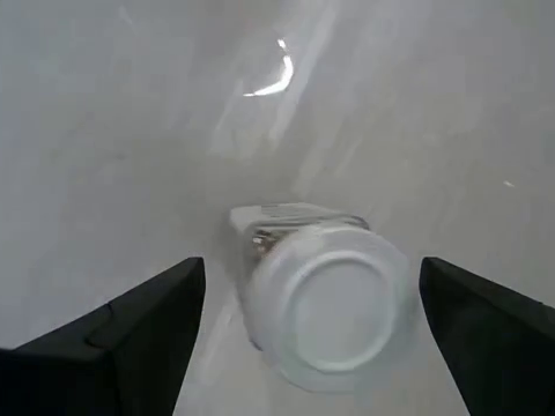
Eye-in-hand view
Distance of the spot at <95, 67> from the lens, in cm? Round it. Its depth is about 18 centimetres.
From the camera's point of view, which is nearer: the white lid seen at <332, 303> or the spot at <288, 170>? The white lid seen at <332, 303> is closer to the camera.
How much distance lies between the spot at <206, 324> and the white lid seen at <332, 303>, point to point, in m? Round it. roughly 0.12 metres
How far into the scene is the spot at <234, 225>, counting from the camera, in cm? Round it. It's about 19 centimetres away.
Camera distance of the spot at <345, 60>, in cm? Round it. Somewhere near 20 centimetres.
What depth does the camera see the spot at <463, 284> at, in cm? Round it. Roughly 8 centimetres from the viewpoint.
